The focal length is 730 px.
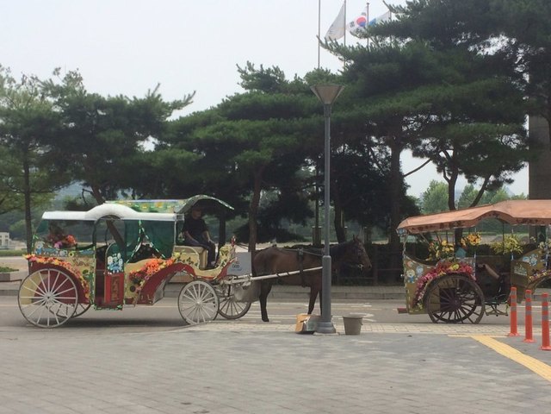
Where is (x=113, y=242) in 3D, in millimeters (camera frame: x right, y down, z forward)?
(-3203, 705, 14367)

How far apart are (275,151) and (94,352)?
15.8 meters

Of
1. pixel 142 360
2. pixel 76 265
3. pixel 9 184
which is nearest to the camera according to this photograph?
pixel 142 360

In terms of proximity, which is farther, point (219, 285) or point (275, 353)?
point (219, 285)

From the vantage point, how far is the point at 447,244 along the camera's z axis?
580 inches

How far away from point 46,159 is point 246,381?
2206 centimetres

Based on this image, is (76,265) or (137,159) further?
(137,159)

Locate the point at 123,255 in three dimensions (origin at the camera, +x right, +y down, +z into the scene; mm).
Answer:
(-2988, 957, 14312)

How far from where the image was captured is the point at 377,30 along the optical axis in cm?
2656

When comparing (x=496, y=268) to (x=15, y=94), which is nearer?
(x=496, y=268)

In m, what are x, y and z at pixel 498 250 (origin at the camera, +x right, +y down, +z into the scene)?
(5.01, 0.98, 16.39)

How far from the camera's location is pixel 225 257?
14672mm

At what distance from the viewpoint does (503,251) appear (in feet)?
51.4

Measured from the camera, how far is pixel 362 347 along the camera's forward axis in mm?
10406

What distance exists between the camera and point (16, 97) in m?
32.5

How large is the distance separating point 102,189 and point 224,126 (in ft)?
22.1

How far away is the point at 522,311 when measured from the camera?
1780 cm

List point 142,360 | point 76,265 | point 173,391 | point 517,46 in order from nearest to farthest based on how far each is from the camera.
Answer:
point 173,391 → point 142,360 → point 76,265 → point 517,46

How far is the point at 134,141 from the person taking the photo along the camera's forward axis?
89.6 feet

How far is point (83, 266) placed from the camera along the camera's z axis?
14141 millimetres

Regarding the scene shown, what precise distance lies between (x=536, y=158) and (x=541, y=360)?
16407mm

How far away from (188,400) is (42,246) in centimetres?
837

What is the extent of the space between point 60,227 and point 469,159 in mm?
14242
